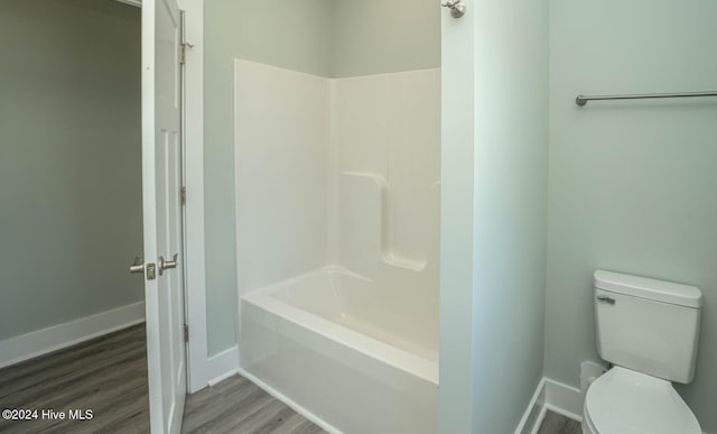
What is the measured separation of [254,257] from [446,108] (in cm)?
159

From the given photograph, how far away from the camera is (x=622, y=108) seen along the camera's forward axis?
5.49ft

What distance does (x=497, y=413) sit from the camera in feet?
4.54

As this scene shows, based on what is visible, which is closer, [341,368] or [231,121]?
[341,368]

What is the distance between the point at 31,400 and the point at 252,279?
1.27 m

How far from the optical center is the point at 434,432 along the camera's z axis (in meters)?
1.37

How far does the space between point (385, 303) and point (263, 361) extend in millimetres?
801

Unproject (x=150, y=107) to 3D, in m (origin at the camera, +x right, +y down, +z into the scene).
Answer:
(-0.66, -0.35, 1.19)

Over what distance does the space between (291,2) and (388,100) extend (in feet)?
2.91

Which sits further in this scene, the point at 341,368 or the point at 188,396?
the point at 188,396

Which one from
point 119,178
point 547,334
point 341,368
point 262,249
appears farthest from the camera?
point 119,178

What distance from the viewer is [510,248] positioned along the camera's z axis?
141 centimetres

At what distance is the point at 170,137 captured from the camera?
1.62 meters

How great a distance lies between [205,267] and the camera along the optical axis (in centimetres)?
211

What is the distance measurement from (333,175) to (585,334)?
5.84 ft

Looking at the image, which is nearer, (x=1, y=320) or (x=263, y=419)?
(x=263, y=419)

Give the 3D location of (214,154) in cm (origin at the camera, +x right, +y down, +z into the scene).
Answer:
(-80, -35, 210)

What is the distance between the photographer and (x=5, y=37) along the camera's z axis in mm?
2229

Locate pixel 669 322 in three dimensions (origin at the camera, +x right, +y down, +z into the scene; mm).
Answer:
(1257, 426, 1521)

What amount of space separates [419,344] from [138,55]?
2.90 meters

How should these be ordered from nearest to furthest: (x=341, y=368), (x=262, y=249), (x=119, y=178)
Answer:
(x=341, y=368), (x=262, y=249), (x=119, y=178)

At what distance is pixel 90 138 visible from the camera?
8.63 feet

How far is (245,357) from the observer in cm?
225
